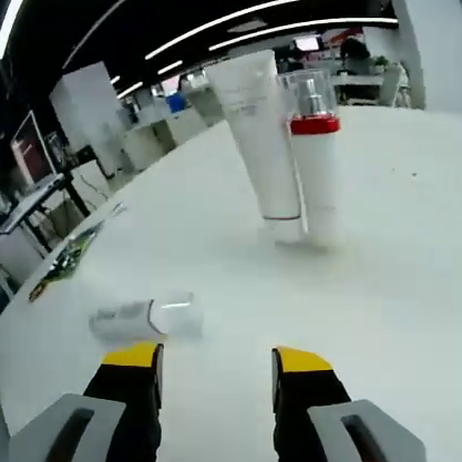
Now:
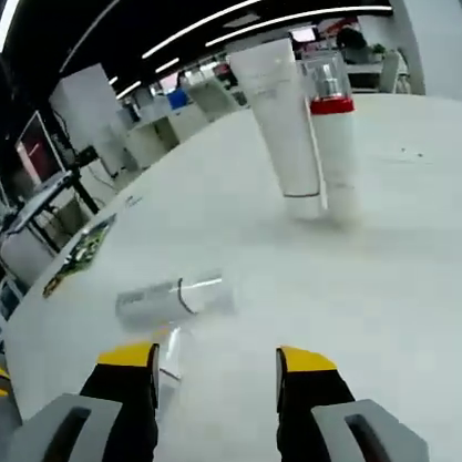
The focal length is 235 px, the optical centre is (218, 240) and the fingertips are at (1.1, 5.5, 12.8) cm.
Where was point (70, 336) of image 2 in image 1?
[51, 345]
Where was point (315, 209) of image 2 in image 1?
[295, 232]
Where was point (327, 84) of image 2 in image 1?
[311, 101]
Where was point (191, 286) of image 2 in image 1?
[162, 307]
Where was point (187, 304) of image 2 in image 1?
[156, 325]
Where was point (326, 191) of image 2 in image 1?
[306, 214]
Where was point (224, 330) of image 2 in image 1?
[197, 351]
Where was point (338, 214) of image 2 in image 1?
[318, 238]
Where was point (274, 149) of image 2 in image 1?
[252, 168]
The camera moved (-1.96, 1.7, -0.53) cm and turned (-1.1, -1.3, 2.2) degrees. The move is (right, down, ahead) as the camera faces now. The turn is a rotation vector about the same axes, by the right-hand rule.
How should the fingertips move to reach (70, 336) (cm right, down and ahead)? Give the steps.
Match in image 1: (51, 345)
Lens distortion: too large to triangulate
Estimated depth ≈ 24.8 cm
Right of the camera ≈ -19.7 cm
Down from the camera ≈ 12.8 cm
Offset = (right, down, depth) − fingertips = (-19.7, 12.8, 24.8) − (1.1, 5.5, 12.8) = (-20.8, 7.3, 12.0) cm
Would closing now pinch that exact spot? no
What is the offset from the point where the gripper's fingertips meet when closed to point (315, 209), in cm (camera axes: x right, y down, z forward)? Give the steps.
Match in image 1: (295, 232)
Lens distortion: too large to triangulate
Estimated depth ≈ 23.6 cm
Right of the camera ≈ 10.4 cm
Down from the camera ≈ -3.2 cm
Offset = (right, down, depth) − fingertips = (10.4, -3.2, 23.6) − (1.1, 5.5, 12.8) = (9.3, -8.7, 10.8) cm
Would closing now pinch that exact spot? no
